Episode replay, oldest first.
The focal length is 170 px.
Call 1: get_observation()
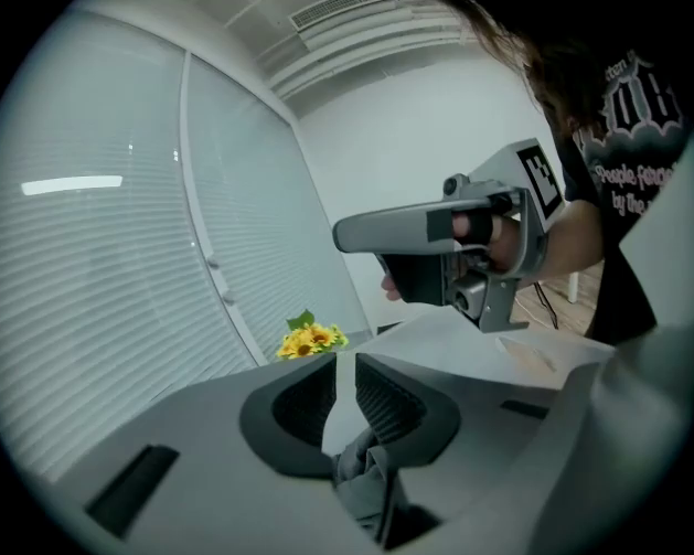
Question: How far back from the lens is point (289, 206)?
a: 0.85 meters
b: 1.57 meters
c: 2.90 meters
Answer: a

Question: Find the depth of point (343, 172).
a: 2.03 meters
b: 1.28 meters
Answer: b

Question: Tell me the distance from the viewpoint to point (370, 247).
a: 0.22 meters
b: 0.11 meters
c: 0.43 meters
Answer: b

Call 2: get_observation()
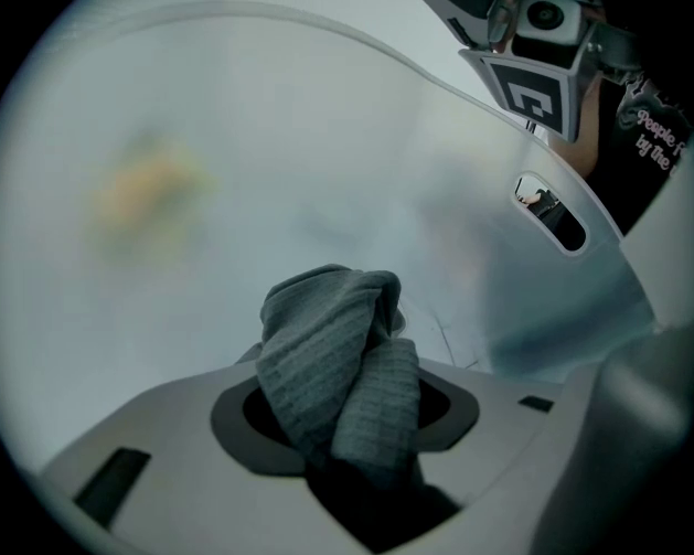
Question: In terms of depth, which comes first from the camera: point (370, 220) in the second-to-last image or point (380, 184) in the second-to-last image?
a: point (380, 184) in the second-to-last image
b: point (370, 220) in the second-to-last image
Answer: b

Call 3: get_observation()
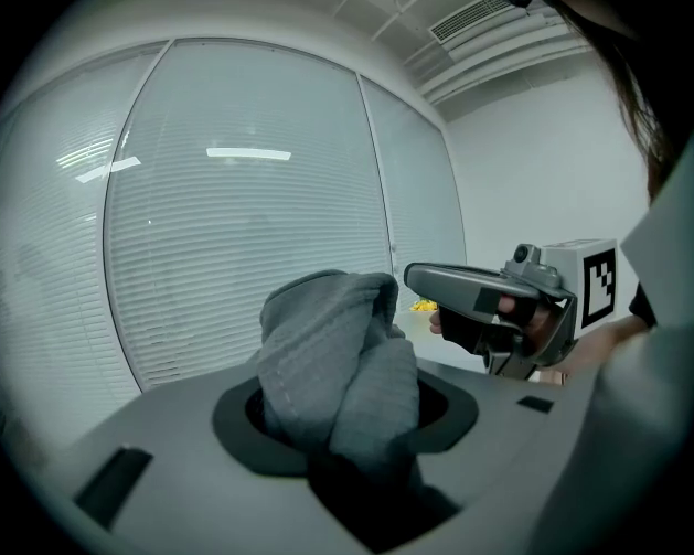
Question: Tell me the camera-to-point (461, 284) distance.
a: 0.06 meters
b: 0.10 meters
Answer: b

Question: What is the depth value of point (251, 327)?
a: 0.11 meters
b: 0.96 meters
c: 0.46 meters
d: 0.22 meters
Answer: c

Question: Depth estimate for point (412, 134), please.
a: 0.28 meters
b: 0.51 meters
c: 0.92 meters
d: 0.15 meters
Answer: c

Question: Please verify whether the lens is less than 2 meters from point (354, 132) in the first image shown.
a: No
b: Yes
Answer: b

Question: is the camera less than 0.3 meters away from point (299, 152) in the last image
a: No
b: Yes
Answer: a

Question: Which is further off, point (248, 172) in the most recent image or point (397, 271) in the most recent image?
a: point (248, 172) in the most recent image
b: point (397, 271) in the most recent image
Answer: b

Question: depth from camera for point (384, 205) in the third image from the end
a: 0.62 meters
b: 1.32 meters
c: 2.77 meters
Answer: b

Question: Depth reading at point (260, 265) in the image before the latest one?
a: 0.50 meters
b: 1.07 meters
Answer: a

